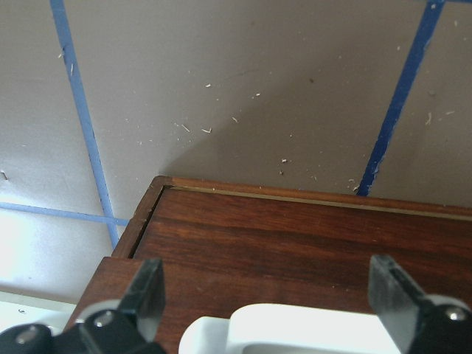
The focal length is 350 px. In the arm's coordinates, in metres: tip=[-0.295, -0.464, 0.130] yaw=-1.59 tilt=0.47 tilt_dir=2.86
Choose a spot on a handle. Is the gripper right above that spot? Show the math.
Handle: at (295, 332)
Going straight down, the gripper lands at: (282, 120)
Gap right in the image: about 0.016 m
Gap up in the image: about -0.048 m
Image right, in the arm's axes = (cos(yaw), sin(yaw)) = (cos(-1.59), sin(-1.59)) = (-0.019, -1.000)
Image up, in the arm's axes = (-sin(yaw), cos(yaw)) = (1.000, -0.019)
Move = gap right * image right + gap up * image up = 0.016 * (-0.019, -1.000) + (-0.048) * (1.000, -0.019) = (-0.048, -0.015) m
New position = tip + move = (-0.295, -0.464) + (-0.048, -0.015) = (-0.343, -0.479) m
Length of the move = sqrt((-0.048)^2 + (-0.015)^2) = 0.050 m
Lined up (within 0.02 m)? 0.050 >= 0.02, so no
